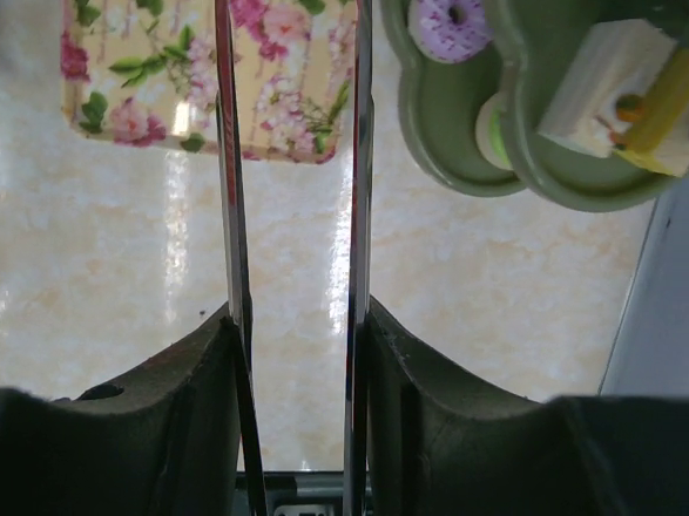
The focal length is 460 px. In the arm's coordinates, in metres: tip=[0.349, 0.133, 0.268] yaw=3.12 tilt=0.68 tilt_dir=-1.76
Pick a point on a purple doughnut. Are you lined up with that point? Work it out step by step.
Purple doughnut: at (450, 29)
Spot straight below the gripper: (267, 200)
Gap right in the image ≈ 0.135 m
Gap up in the image ≈ 0.134 m
Image right, in the arm's axes = (cos(yaw), sin(yaw)) = (cos(3.12), sin(3.12)) = (-1.000, 0.022)
Image up, in the arm's axes = (-sin(yaw), cos(yaw)) = (-0.022, -1.000)
Move = gap right * image right + gap up * image up = 0.135 * (-1.000, 0.022) + 0.134 * (-0.022, -1.000) = (-0.138, -0.131) m
Target = tip + move = (0.349, 0.133) + (-0.138, -0.131) = (0.211, 0.002) m
Distance to move = sqrt((-0.138)^2 + (-0.131)^2) = 0.190 m
Lined up (within 0.02 m)? 0.190 >= 0.02, so no
